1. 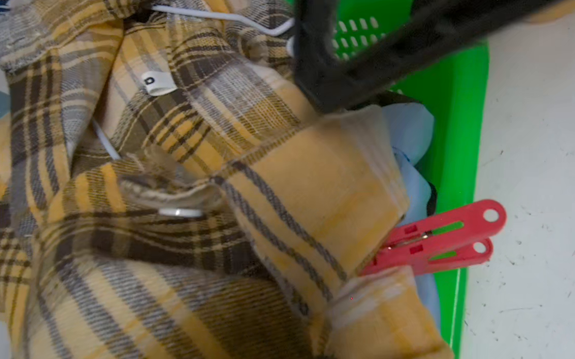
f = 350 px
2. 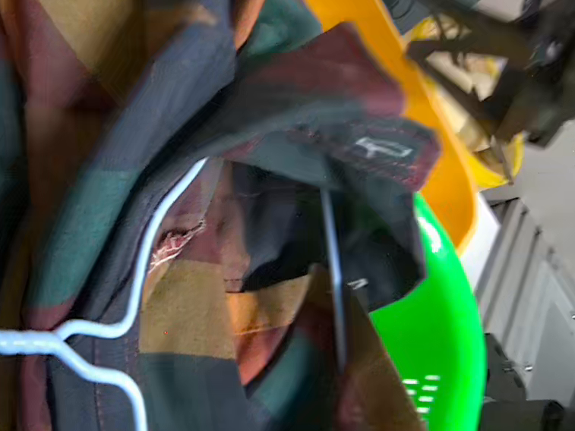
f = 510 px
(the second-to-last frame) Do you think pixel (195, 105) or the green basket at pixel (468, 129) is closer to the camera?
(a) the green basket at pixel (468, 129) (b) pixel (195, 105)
(a)
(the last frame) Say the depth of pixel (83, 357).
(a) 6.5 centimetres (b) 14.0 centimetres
(b)
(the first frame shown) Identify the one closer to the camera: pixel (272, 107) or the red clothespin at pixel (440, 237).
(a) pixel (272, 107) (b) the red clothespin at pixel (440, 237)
(b)
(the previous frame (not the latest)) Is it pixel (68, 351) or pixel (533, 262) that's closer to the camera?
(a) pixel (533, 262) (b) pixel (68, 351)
(b)
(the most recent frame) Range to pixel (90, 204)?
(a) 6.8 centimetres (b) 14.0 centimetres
(b)
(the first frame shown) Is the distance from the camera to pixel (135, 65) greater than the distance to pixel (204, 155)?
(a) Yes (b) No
(a)
